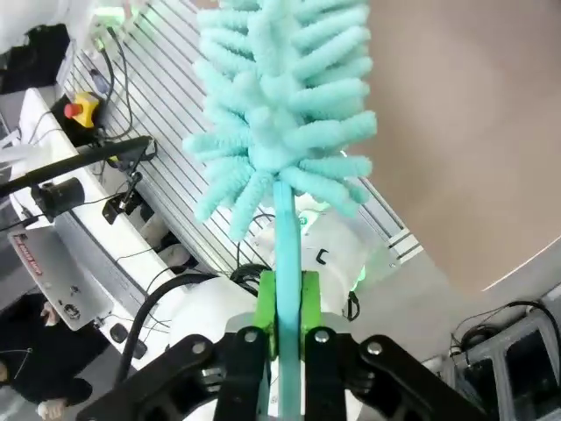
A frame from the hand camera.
### I'd like the distance from the camera to the spot at <411, 73>. Measure in metres. Round it. Answer in JSON.
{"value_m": 0.35}

### Report the depth value at the spot at <479, 234>. Measure in metres. Round it. Answer in JSON.
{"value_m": 0.39}

### How far apart are the spot at <418, 125> and the spot at <411, 73> in real space, point to point, in metres? Round it. Answer in JSON.
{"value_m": 0.07}

### Between the spot at <309, 347> and the spot at <165, 312>, what's the distance, in metres? Round it. Answer in JSON.
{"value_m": 0.78}

